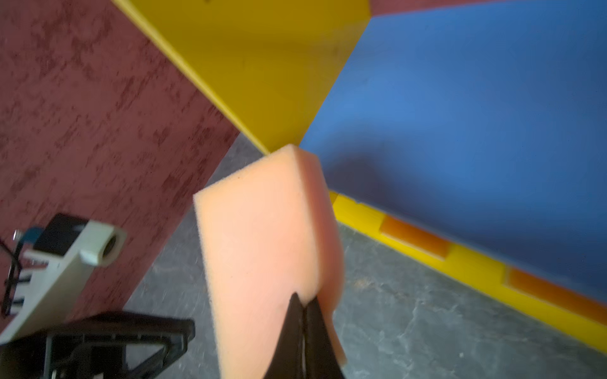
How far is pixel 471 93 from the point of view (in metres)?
0.159

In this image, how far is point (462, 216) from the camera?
5.12 inches

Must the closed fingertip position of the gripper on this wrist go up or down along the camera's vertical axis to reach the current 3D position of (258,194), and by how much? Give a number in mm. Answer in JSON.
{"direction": "up", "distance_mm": 45}

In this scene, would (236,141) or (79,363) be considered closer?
(79,363)

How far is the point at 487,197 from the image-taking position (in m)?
0.128

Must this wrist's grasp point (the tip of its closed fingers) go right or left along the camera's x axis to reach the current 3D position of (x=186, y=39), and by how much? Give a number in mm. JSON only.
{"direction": "left", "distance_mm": 60}

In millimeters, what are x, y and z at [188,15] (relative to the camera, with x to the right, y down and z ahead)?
(-59, -85, 114)

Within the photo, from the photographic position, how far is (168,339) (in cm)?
16.3

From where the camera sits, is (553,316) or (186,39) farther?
(553,316)

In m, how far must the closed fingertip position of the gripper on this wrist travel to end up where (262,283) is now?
0.018

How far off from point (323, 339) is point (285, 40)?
7.16 inches

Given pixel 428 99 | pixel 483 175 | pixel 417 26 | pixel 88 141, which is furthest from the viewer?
pixel 88 141

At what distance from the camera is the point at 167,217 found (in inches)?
20.37

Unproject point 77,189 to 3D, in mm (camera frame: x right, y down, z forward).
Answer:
(-396, 9, 381)

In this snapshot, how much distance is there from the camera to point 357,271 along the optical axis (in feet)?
0.909

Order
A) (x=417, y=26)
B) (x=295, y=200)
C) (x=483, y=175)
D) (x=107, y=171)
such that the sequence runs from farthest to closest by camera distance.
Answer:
(x=107, y=171)
(x=417, y=26)
(x=483, y=175)
(x=295, y=200)

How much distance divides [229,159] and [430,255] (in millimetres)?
417

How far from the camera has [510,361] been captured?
19.1 cm

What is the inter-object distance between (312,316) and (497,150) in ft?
0.493

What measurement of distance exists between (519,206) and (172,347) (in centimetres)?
24.9

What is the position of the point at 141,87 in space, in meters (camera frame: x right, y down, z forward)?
(-0.299, -0.172, 0.405)

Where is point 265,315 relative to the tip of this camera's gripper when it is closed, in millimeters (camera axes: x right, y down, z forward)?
(-14, 5, 1)

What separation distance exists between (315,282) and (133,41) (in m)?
0.497

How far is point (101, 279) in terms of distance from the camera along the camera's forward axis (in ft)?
1.488

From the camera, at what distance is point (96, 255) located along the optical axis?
178 mm

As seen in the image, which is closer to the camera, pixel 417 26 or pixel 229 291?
pixel 229 291

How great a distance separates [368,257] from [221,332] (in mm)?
215
